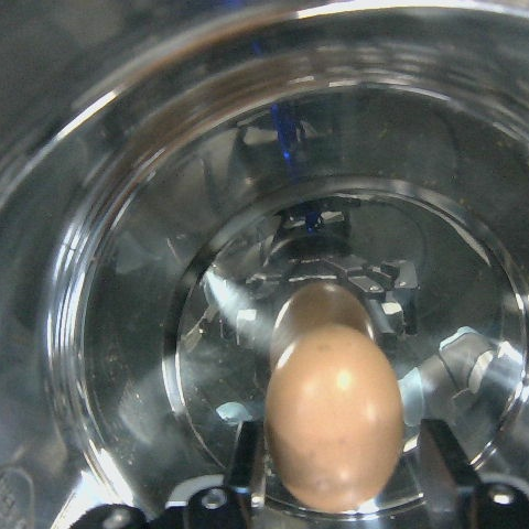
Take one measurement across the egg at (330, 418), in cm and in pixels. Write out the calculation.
True span ≈ 3.6 cm
Opposite edges: (267, 425), (402, 411)
Span in pixels = √((402 − 267)² + (425 − 411)²) = 136 px
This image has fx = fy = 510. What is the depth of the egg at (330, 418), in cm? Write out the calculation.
Depth = focal length × true span / span in pixels = 510 × 3.6 / 136 = 13.5 cm
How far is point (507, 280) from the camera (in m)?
0.191
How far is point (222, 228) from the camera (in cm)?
18.1
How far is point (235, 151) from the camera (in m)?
0.167
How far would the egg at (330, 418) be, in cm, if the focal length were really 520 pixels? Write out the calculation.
Depth = focal length × true span / span in pixels = 520 × 3.6 / 136 = 13.8 cm
